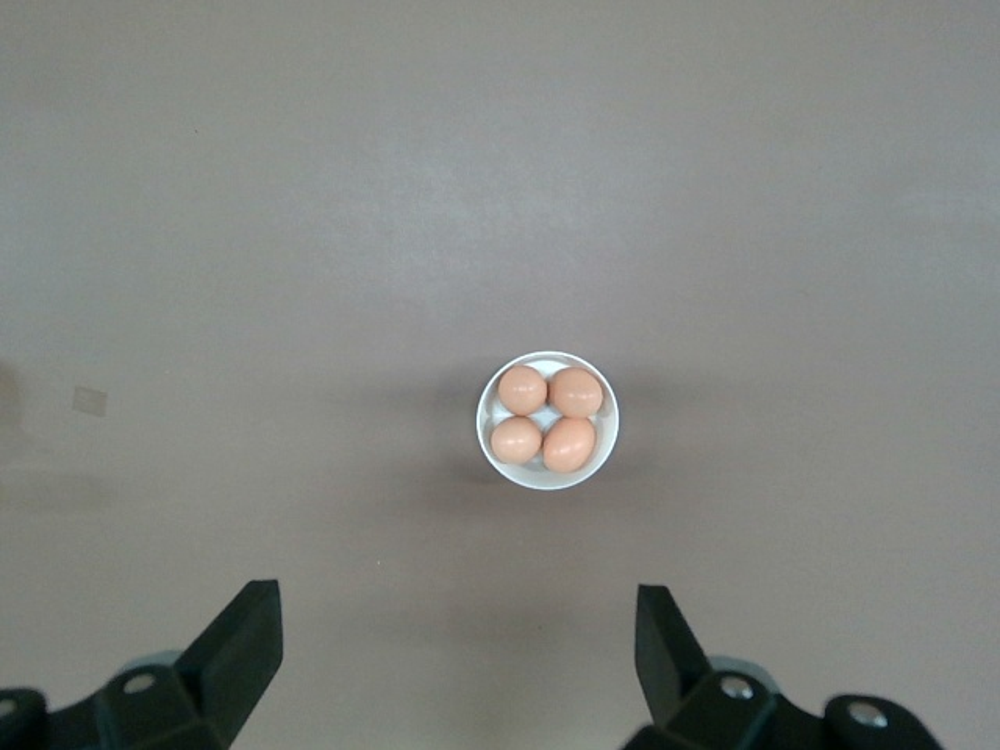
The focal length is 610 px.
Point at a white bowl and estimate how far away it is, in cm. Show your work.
Pixel: (528, 475)
Endpoints: (477, 421), (617, 421)
Apparent size = 617 - 477 = 140 px
Physical size ~ 12.1 cm
Distance = focal length * physical size / apparent size = 610 * 12.1 / 140 = 52.7 cm
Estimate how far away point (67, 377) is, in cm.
54.6
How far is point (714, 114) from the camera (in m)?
0.520
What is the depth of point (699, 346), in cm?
54.9
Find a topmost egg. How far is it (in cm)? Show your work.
Pixel: (522, 389)
Endpoints: (499, 390), (547, 390)
Apparent size = 547 - 499 = 48 px
Physical size ~ 4.0 cm
Distance = focal length * physical size / apparent size = 610 * 4.0 / 48 = 50.8 cm
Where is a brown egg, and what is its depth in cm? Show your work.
Pixel: (567, 449)
Endpoints: (568, 417), (568, 471)
Apparent size = 471 - 417 = 54 px
Physical size ~ 4.5 cm
Distance = focal length * physical size / apparent size = 610 * 4.5 / 54 = 50.8 cm
